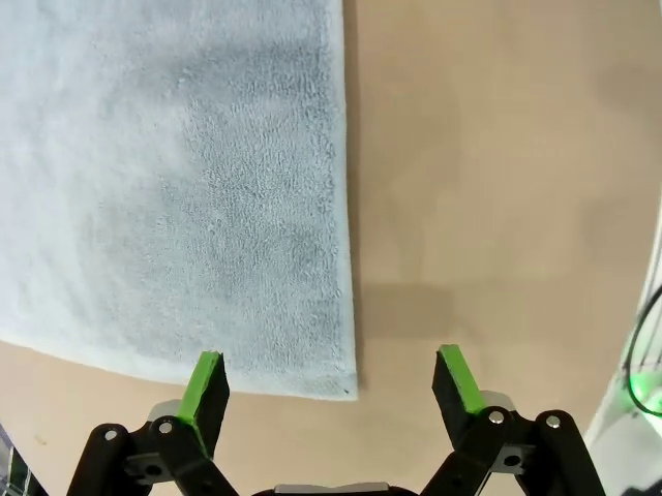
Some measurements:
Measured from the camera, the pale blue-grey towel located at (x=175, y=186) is 6.5 in away.
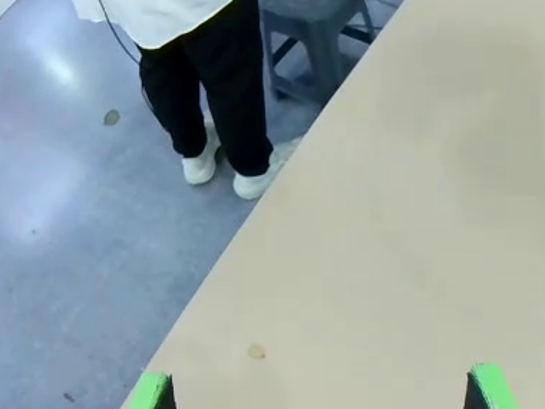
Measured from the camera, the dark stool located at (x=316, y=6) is 59.3 in away.
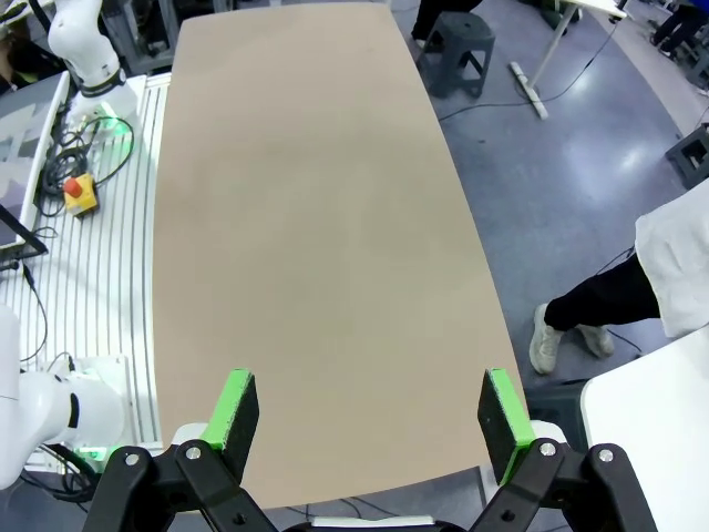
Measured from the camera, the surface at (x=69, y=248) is 30.9 in away.
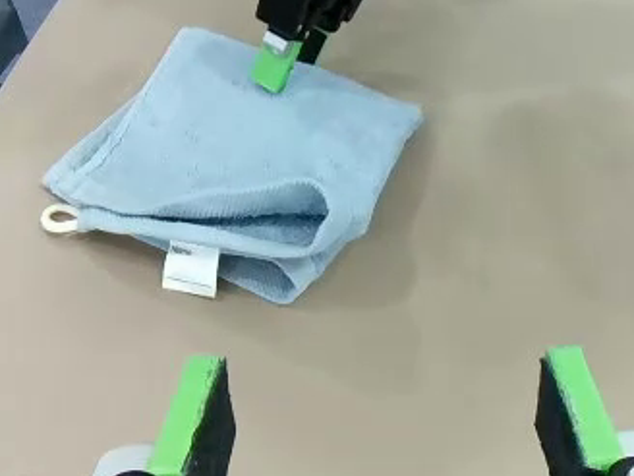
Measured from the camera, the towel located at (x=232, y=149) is 17.2 in away.
